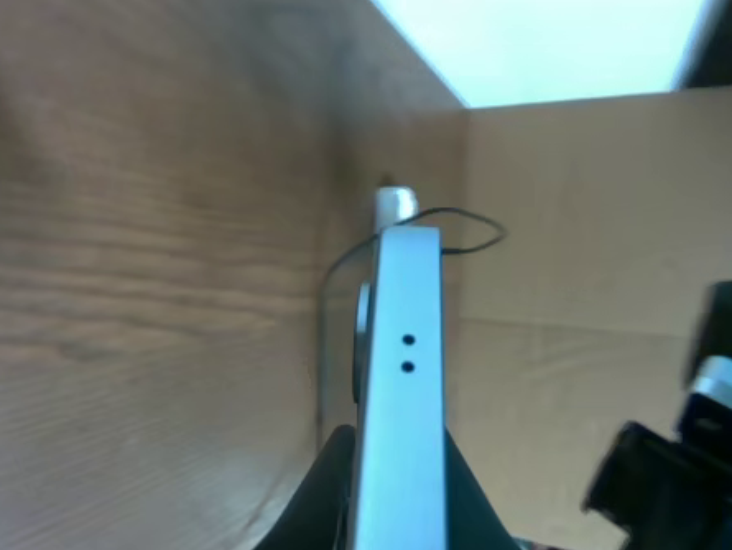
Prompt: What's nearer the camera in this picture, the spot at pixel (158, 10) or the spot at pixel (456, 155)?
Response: The spot at pixel (158, 10) is closest.

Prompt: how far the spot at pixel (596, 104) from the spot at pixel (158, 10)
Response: ~33.9 in

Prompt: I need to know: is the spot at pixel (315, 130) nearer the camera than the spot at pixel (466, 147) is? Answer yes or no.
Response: yes

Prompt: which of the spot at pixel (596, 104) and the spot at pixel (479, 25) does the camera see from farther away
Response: The spot at pixel (596, 104) sits farther back.

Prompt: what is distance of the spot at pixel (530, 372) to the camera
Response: That's 40.4 in.

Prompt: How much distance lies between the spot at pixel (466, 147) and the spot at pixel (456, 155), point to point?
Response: Approximately 3.4 in.

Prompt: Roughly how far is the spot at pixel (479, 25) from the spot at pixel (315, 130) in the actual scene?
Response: About 12.7 in, straight-line.

